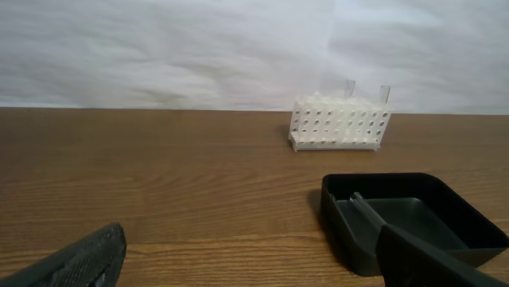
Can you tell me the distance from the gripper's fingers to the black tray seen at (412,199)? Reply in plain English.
38.7 cm from the fingertips.
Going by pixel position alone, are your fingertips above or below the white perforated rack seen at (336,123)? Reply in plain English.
In the 2D image, the fingertips are below the white perforated rack seen at (336,123).
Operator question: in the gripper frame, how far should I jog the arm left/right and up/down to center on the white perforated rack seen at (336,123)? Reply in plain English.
Move the gripper 15.1 cm to the right and 10.2 cm down.
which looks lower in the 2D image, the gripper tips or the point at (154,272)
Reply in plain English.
In the 2D image, the point at (154,272) appears lower than the gripper tips.
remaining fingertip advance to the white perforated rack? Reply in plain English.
Still 38.0 cm.
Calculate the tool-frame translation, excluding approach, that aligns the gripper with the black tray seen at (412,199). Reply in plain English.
To center the black tray seen at (412,199) on the tool axis, the gripper moves 24.1 cm to the right and 17.4 cm down.
